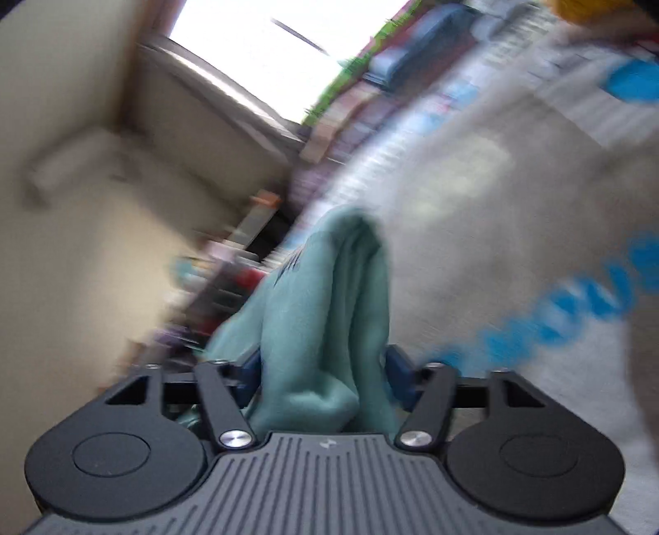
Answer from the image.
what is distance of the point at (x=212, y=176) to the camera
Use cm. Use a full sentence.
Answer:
From the lens, the point at (x=212, y=176) is about 227.9 centimetres away.
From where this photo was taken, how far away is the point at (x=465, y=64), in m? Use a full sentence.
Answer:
The range from the camera to the point at (x=465, y=64) is 0.725 metres.
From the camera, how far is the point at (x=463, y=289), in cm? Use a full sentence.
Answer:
The distance from the camera to the point at (x=463, y=289) is 19.9 centimetres.
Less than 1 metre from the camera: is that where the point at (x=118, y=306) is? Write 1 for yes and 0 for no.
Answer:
0
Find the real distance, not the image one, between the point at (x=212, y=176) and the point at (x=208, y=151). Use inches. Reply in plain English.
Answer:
Straight-line distance, the point at (x=212, y=176) to the point at (x=208, y=151): 9.3 inches.
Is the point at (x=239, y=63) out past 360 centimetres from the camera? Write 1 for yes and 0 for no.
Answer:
0
